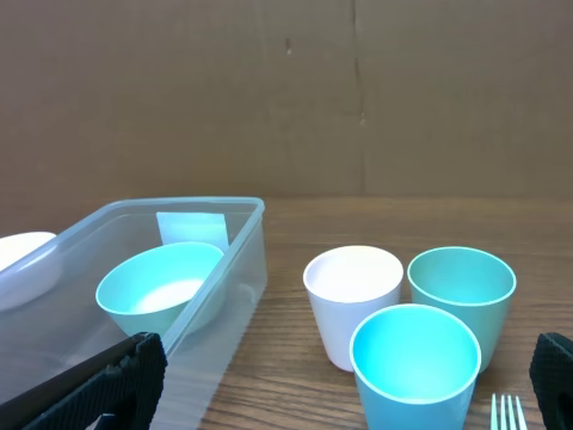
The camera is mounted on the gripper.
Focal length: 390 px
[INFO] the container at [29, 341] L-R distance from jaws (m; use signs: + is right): -0.264
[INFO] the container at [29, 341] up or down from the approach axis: down
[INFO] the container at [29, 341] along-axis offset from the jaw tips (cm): 17.4
